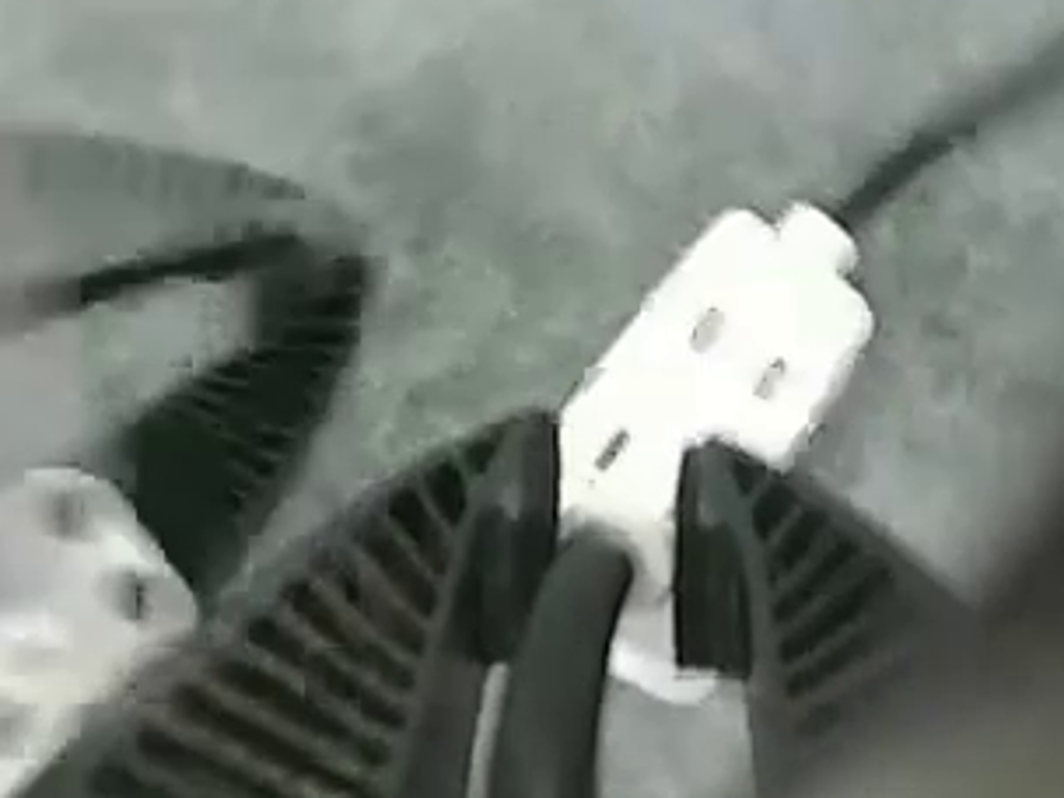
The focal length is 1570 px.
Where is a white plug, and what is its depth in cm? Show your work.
Position in the image: (740, 348)
Opposite edges: (631, 321), (794, 459)
Size in the image = √((794 − 631)² + (459 − 321)²) = 214 px
Physical size ≈ 3.1 cm
Depth = focal length × physical size ÷ size in the image = 1570 × 3.1 ÷ 214 = 22.7 cm
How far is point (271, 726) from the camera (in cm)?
9.0
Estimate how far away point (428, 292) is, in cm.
25.2
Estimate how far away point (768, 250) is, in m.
0.24
